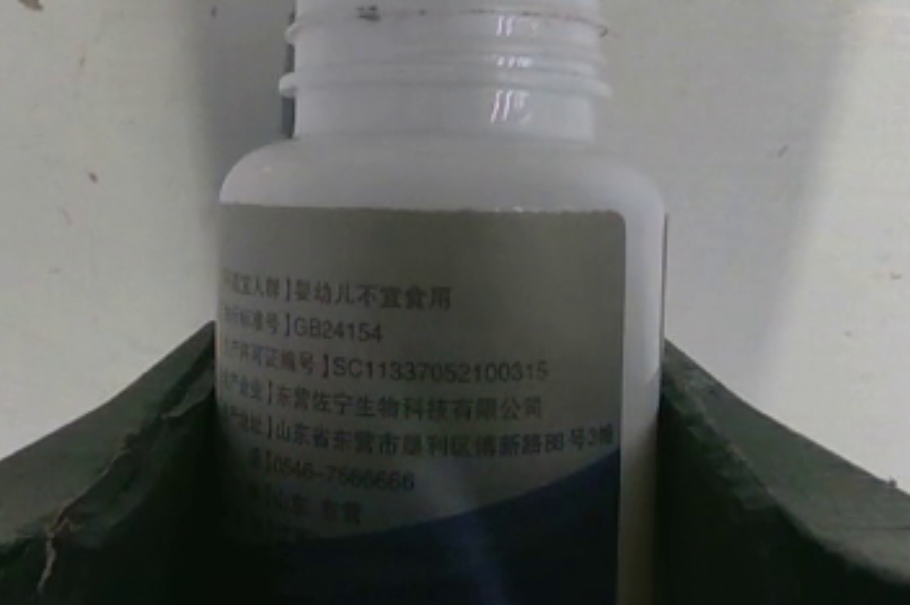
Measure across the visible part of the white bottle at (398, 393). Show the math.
Actual size: about 4.6 cm
Opposite edges: (219, 389), (656, 400)
Apparent size = sqrt((656 - 219)^2 + (400 - 389)^2) = 437 px
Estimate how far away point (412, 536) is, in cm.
9.6
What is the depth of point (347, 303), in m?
0.097
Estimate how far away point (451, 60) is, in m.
0.100
